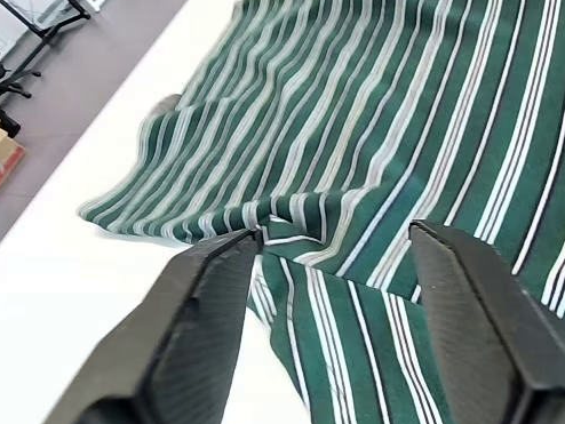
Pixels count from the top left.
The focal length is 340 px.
Operator: What's the range from the camera to point (x=183, y=361)?
Robot: approximately 2.4 in
Operator: In this picture, how far from the camera is point (x=345, y=421)?
Robot: approximately 6.2 in
Operator: Which object, point (x=368, y=394) or point (x=451, y=261), has more distance to the camera?
Robot: point (x=368, y=394)
